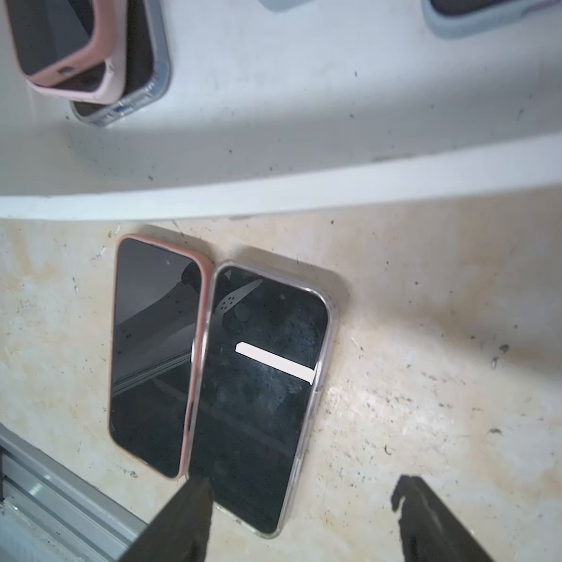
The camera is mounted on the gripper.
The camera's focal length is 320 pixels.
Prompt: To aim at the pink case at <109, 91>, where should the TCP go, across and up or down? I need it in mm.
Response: 107 left; 104 up

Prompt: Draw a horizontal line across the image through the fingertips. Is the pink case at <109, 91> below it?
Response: No.

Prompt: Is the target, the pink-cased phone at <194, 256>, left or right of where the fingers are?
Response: left

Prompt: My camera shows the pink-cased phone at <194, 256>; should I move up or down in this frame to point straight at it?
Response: up

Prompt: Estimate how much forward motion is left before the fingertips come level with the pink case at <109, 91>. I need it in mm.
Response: 137

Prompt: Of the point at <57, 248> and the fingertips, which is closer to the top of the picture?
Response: The point at <57, 248>.

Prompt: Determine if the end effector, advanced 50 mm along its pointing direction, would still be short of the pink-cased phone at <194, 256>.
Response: Yes.

